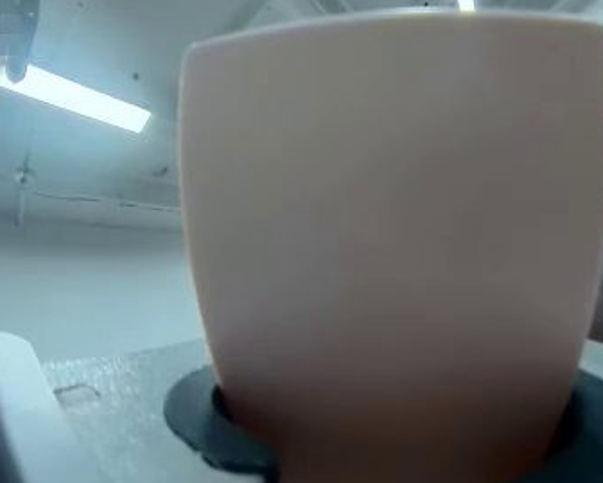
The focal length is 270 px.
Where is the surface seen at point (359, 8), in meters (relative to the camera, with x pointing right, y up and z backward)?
(0.461, 2.535, -2.269)

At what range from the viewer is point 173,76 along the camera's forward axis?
2.210 metres

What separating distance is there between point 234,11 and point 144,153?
5.158 feet

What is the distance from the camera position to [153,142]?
2572mm

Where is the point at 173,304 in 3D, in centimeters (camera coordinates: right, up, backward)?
(-133.7, -66.1, -292.8)

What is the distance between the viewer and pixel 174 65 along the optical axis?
84.09 inches

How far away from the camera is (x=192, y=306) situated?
306.3 cm

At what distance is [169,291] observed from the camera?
9.798 ft

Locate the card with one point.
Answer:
[399, 263]

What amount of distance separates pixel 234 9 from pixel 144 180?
1.926 meters

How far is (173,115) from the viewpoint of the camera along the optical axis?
2.520m

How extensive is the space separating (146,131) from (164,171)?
546 millimetres

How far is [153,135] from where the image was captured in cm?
251.0

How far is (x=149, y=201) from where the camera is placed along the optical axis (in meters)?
2.870
